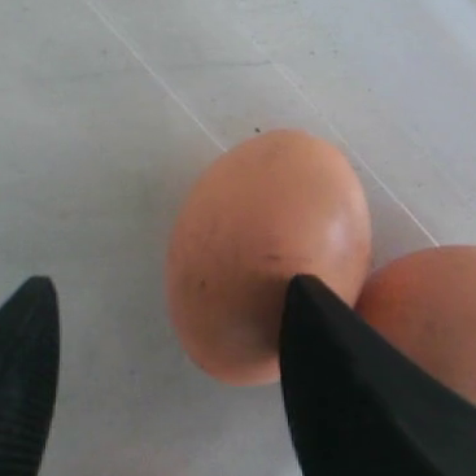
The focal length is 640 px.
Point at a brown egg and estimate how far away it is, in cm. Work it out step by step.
Pixel: (276, 212)
Edges: (180, 338), (350, 165)
Span in the image = √((350 − 180)² + (338 − 165)²) = 243 px
Physical span ≈ 5.2 cm
Distance from the camera = focal length × physical span / span in the image = 640 × 5.2 / 243 = 13.7 cm
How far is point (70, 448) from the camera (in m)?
0.17
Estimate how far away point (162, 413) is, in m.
0.17
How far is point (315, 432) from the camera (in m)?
0.10
